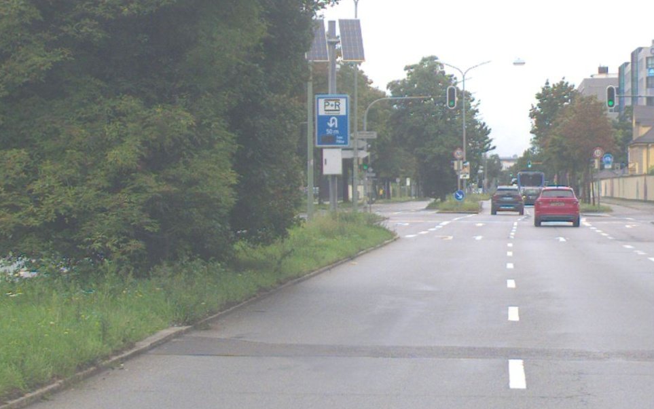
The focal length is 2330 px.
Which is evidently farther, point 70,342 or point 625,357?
point 625,357

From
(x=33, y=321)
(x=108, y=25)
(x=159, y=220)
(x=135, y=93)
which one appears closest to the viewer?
(x=33, y=321)

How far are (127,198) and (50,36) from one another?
6.77ft

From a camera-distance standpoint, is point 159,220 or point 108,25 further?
point 108,25

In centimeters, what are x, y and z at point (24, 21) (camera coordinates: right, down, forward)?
(-331, -198, 2549)

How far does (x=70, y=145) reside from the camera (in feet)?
84.0

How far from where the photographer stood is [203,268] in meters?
29.0

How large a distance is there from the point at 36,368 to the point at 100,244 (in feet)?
31.1

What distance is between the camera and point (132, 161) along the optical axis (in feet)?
82.9

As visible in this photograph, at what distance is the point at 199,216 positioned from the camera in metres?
28.2

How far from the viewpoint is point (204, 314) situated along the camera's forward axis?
76.8 feet

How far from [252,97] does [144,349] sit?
520 inches

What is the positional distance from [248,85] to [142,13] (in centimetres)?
349

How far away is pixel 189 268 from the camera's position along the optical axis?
26.9 metres

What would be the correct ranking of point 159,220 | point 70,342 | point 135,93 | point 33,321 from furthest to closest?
point 135,93, point 159,220, point 33,321, point 70,342

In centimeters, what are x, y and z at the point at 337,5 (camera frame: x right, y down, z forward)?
(16, -282, 3310)

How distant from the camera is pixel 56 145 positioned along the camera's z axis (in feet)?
85.1

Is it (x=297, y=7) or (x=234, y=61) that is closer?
(x=234, y=61)

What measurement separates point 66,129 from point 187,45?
2.00 meters

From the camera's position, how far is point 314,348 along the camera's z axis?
21726 millimetres

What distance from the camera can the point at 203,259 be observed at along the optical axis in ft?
92.3

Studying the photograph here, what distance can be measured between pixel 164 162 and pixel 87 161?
0.90m

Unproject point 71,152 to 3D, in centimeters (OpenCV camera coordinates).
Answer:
(-280, -56, 2559)
